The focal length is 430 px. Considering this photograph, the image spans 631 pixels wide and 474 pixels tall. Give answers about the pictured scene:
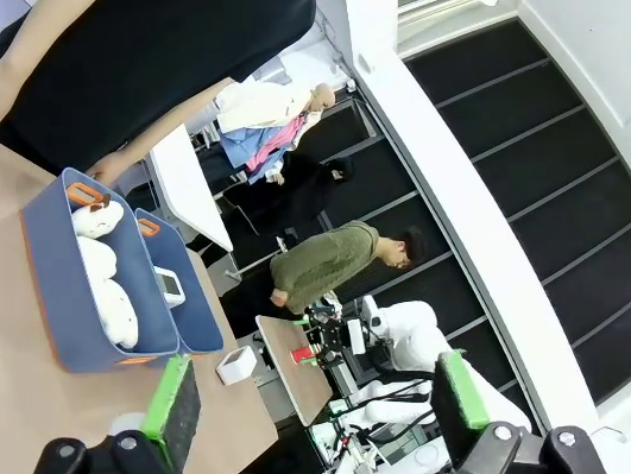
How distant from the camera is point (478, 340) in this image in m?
3.725

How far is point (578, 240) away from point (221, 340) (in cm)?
386.0

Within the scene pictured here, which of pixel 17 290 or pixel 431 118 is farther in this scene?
pixel 431 118

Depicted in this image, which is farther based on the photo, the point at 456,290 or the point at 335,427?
the point at 456,290

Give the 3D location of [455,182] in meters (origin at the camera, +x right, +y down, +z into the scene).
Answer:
(1.299, -0.511, 3.840)

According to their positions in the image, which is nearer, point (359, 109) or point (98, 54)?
point (98, 54)

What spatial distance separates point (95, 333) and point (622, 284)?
14.440ft

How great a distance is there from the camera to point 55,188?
50.4 cm

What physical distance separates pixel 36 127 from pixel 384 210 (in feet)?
11.761

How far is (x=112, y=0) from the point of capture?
51.6 cm

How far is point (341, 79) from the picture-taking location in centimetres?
402.5

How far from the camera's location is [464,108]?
13.220 ft

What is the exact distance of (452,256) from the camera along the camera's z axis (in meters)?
3.866

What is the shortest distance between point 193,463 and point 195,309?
319 millimetres

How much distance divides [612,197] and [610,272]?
0.763 meters

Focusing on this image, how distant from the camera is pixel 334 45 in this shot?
403.5cm

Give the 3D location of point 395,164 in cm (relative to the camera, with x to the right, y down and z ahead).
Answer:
(76.8, -70.2, 408.2)

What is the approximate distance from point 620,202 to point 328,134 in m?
3.089

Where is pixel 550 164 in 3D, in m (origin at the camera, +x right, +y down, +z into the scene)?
(2.313, -0.724, 3.777)

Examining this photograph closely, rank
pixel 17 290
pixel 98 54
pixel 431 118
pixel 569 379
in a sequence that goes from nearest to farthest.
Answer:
1. pixel 17 290
2. pixel 98 54
3. pixel 569 379
4. pixel 431 118

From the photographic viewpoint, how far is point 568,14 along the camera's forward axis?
3.282m

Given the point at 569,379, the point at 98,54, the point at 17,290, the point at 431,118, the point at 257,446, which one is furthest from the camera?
the point at 431,118

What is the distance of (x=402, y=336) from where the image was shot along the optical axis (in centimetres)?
101.2
